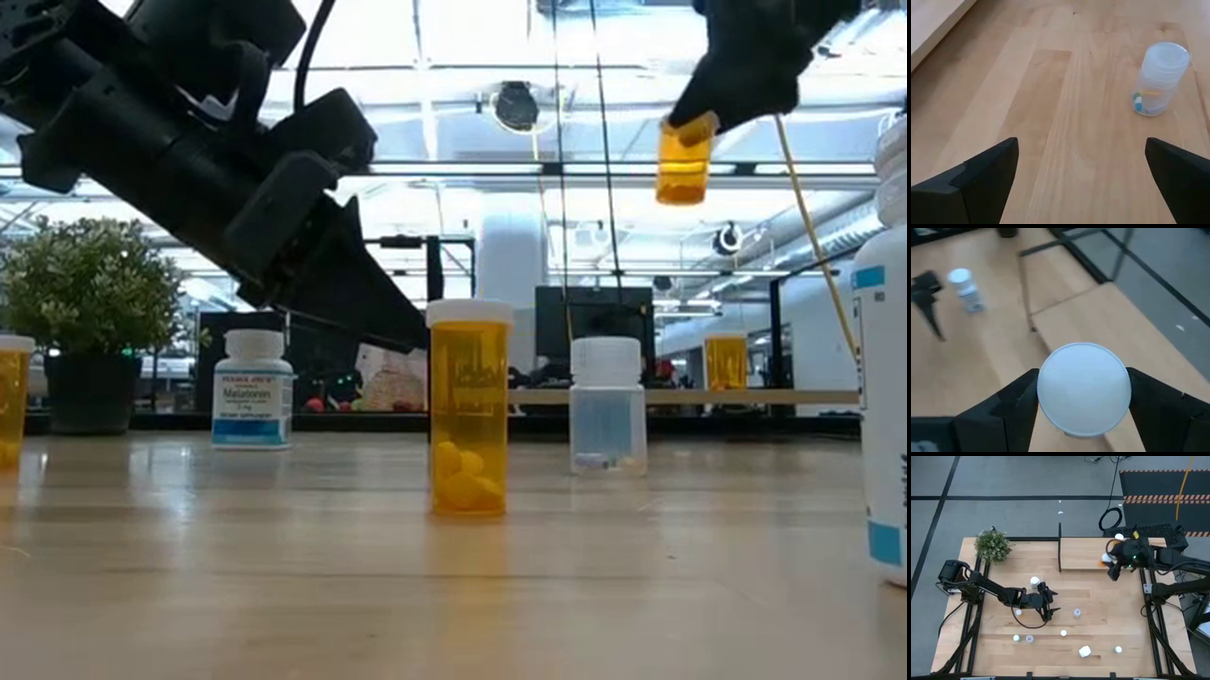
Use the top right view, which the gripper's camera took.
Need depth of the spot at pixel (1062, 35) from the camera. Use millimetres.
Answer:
The camera is 277 mm from the spot at pixel (1062, 35).
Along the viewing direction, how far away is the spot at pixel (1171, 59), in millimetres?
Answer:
About 148 mm.
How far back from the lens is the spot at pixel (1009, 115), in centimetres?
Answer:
Close to 20.3 cm.
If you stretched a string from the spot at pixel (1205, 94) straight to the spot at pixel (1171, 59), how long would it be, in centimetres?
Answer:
About 8.5 cm.
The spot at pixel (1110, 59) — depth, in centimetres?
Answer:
I'd say 24.2 cm.
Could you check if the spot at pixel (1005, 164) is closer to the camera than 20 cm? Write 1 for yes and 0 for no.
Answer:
1
